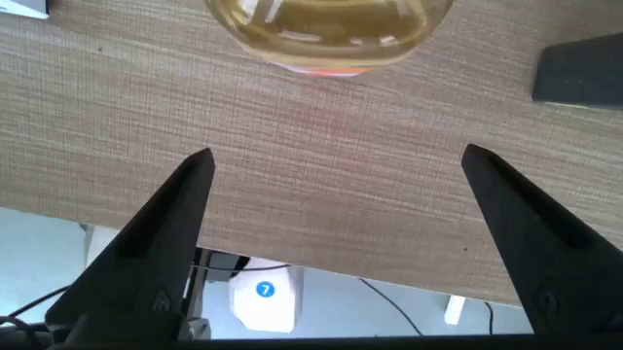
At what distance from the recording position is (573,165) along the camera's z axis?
22.4 cm

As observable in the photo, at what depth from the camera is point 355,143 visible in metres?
0.22

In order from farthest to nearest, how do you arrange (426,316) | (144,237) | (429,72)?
(426,316) → (429,72) → (144,237)

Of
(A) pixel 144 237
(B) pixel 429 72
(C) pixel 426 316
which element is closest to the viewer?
(A) pixel 144 237

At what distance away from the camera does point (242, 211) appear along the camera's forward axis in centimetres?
23.5

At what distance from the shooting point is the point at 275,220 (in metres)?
0.24

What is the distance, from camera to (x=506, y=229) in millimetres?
97

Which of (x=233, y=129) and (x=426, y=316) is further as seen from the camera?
(x=426, y=316)

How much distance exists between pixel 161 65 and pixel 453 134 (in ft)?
0.67

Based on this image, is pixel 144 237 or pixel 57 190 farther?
pixel 57 190

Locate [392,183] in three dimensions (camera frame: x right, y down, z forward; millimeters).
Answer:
(59, 7, 228)

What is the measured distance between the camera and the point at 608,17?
19.8cm

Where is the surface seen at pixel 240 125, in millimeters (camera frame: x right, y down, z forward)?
(-48, -33, 219)

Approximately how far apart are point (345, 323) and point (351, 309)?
51 millimetres

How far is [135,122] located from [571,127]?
0.30 metres

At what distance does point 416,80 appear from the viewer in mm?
209

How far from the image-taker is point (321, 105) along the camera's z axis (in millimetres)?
214

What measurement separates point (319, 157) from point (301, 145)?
0.62 inches

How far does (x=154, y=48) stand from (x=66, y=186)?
0.12 meters

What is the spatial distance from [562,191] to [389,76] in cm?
15.3

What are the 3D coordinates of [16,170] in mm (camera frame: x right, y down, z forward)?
(-216, -2, 231)

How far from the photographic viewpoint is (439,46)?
20.4cm

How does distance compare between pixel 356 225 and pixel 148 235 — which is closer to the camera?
pixel 148 235
